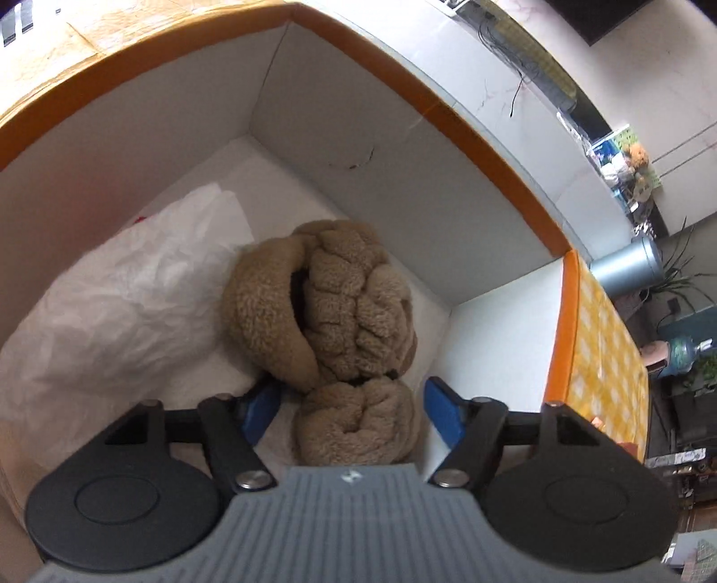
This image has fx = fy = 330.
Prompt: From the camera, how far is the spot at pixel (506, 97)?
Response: 114.7 centimetres

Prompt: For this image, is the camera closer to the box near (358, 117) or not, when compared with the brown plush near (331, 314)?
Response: Nope

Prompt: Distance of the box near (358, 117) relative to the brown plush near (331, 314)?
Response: 11.3 centimetres

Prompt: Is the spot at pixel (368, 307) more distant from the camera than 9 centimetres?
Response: Yep

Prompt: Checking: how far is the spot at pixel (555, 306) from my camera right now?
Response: 14.4 centimetres

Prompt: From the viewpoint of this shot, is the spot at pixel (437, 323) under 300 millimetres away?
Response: Yep

